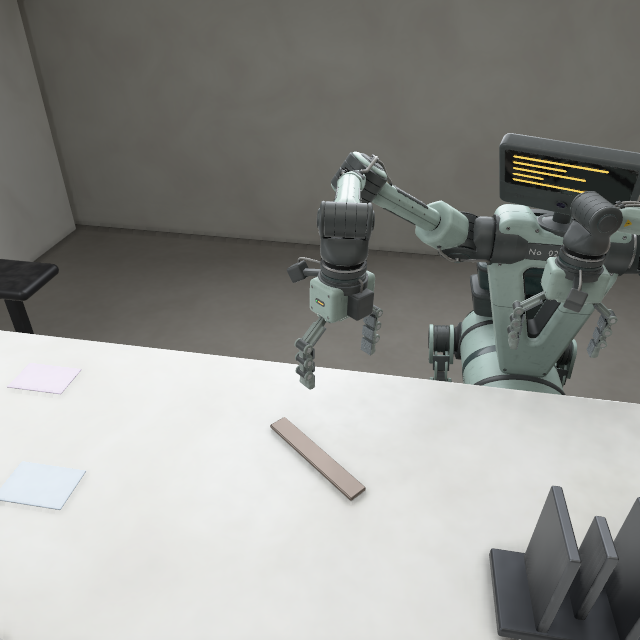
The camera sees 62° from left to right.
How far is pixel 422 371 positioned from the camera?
234.6 cm

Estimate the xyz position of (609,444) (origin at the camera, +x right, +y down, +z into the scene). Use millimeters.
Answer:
(533, 229, 982)

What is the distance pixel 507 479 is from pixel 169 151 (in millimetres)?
2870

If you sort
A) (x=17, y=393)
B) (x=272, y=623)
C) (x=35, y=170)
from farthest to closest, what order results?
(x=35, y=170) > (x=17, y=393) > (x=272, y=623)

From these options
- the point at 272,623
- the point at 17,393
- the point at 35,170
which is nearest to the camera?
the point at 272,623

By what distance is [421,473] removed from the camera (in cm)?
92.0

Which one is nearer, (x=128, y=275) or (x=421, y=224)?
(x=421, y=224)

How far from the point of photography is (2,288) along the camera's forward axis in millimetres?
1954

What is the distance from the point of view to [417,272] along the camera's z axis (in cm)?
309.5

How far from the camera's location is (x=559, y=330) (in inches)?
50.48

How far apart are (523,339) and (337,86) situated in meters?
2.027

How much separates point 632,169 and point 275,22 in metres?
2.305

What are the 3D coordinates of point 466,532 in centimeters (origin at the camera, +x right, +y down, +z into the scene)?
(22.7, 32.9, 82.6)

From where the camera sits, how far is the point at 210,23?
9.050 feet

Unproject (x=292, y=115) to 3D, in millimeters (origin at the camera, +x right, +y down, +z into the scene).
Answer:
(-152, -1129, 2947)

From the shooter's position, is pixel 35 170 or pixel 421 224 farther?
pixel 35 170

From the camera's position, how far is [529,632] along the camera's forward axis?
0.686m

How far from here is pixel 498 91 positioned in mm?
2716

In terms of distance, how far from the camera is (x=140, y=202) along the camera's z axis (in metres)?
3.397

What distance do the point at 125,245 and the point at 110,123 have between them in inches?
28.22

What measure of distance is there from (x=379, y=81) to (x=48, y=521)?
8.529ft

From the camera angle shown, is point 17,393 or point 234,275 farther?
point 234,275

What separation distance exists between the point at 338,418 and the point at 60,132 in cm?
302.2
